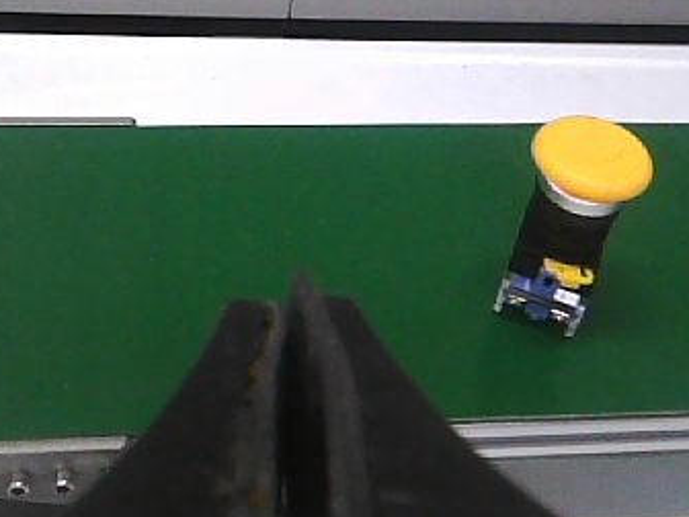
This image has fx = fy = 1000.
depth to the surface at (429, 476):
7.7 centimetres
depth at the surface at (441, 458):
8.0 centimetres
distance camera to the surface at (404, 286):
38.2 centimetres
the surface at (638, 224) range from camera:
41.7 centimetres
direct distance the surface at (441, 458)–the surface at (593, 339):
30.6 centimetres
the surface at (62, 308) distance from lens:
35.4 centimetres
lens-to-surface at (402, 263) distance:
38.8 centimetres
